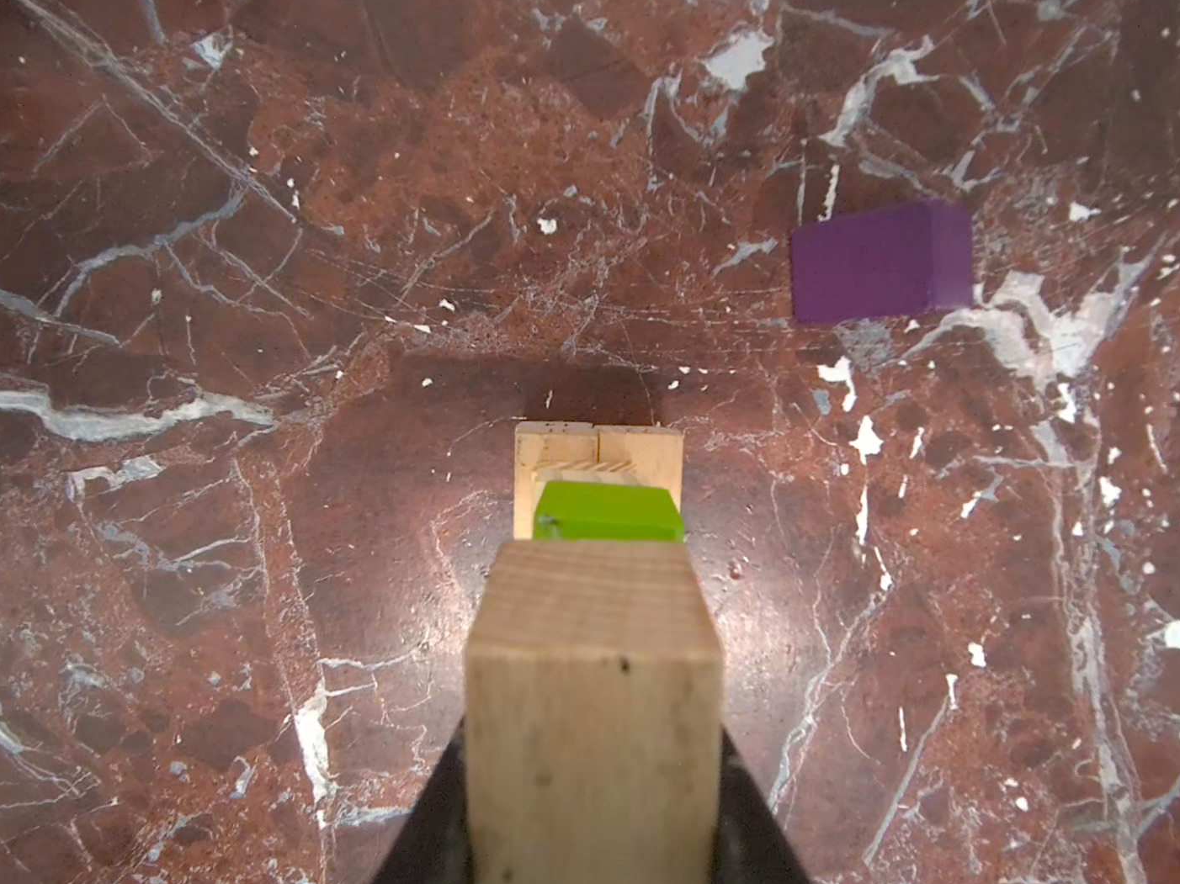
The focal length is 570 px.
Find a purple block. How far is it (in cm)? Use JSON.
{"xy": [886, 263], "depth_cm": 16.7}
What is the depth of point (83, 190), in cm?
19.6
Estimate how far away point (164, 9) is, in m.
0.189
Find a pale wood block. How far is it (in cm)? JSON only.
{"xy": [595, 648], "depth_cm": 6.4}
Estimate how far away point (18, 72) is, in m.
0.192
